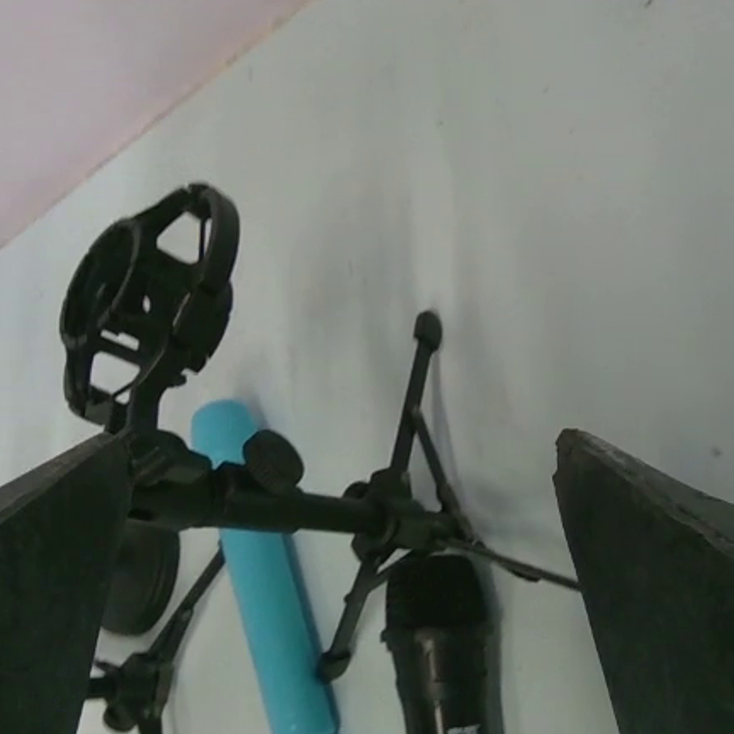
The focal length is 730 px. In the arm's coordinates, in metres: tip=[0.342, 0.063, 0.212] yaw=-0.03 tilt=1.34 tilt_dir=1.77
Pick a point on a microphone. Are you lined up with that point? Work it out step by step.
Microphone: pixel (440, 629)
Where the gripper would land, going straight down: (695, 537)
Offset right in the image ≈ -0.094 m
Offset up in the image ≈ -0.033 m
Image right, in the arm's axes = (cos(yaw), sin(yaw)) = (cos(-0.03), sin(-0.03)) = (1.000, -0.030)
Image up, in the arm's axes = (-sin(yaw), cos(yaw)) = (0.030, 1.000)
Move = offset right · image right + offset up · image up = -0.094 · (1.000, -0.030) + (-0.033) · (0.030, 1.000) = (-0.095, -0.030) m
Target = tip + move = (0.342, 0.063) + (-0.095, -0.030) = (0.247, 0.033) m
Length of the move = √((-0.095)² + (-0.030)²) = 0.100 m
Lined up (within 0.02 m)? 0.100 ≥ 0.02, so no
